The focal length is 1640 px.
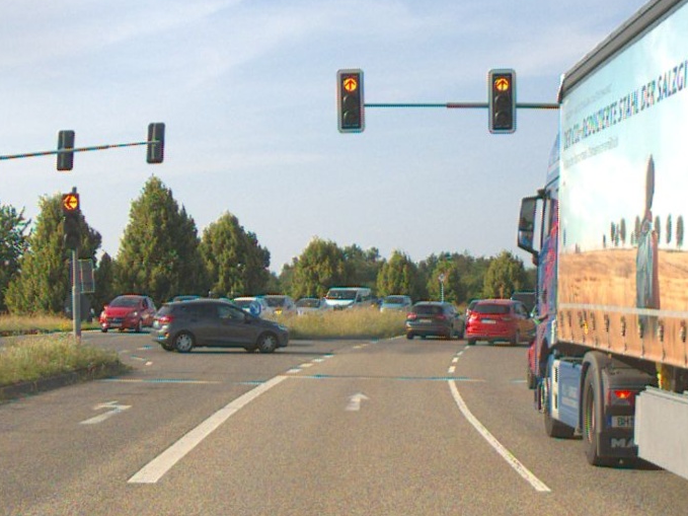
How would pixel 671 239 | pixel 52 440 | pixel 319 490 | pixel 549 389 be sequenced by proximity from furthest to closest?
pixel 549 389
pixel 52 440
pixel 319 490
pixel 671 239

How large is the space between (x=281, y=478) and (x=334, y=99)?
2597cm

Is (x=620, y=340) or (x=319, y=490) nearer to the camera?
(x=319, y=490)

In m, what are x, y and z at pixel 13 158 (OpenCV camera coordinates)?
(-12.29, -3.54, 60.66)

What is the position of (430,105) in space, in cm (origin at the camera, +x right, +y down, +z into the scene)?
(210, -351, 4004)

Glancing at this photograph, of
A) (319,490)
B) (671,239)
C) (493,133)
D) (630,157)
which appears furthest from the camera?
(493,133)

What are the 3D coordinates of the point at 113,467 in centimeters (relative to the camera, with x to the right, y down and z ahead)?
(-215, 187, 1515)

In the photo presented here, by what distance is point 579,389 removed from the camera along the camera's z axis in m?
17.5

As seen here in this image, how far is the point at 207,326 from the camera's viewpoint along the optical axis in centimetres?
4661

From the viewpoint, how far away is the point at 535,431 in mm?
20475

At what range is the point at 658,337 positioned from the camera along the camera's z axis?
13.1 metres

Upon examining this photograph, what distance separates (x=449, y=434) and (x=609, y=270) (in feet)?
15.5

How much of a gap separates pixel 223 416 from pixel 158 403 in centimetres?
273

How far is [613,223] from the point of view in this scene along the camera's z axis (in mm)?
15221

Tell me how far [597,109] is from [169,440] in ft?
19.3

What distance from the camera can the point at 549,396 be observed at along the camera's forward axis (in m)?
19.8

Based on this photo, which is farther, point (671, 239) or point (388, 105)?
point (388, 105)

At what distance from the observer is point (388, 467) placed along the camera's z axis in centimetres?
1561

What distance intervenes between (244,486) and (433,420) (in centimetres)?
843

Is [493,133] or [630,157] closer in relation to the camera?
[630,157]

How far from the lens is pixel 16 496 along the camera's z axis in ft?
41.8

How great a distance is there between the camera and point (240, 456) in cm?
1652

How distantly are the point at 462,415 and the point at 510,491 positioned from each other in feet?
30.3
